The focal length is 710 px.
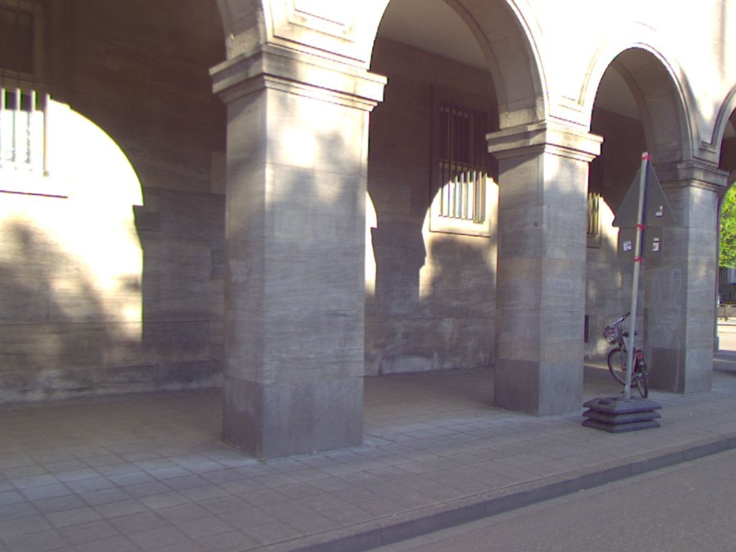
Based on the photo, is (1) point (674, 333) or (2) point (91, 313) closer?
(2) point (91, 313)

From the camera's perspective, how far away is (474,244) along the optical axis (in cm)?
1273

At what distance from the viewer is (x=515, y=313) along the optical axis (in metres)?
8.69

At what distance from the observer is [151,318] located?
8921 millimetres

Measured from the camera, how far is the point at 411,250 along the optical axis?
11.8m

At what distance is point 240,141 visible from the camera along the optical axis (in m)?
6.35

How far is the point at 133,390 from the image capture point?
8.71 metres

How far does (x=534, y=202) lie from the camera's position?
8.53 meters

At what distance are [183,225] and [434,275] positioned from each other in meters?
4.58

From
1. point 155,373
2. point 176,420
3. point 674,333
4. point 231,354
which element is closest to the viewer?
point 231,354

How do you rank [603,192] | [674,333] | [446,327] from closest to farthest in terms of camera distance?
[674,333], [446,327], [603,192]

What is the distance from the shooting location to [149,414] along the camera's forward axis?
738 cm

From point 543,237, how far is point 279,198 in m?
3.69

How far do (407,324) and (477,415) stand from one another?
364 centimetres

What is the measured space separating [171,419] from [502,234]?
4472 mm

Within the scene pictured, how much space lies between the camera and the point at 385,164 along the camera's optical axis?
1140cm

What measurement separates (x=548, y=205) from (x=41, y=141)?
5.96m

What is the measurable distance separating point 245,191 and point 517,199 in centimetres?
382

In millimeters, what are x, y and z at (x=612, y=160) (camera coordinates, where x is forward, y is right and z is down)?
(15524, 5299, -2405)

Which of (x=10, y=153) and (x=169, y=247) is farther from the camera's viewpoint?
(x=169, y=247)

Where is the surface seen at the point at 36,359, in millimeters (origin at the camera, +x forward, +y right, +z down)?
(8034, -3734, 907)

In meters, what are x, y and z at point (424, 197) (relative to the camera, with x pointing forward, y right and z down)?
(11.91, 0.94, -1.25)

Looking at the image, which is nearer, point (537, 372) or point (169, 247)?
point (537, 372)
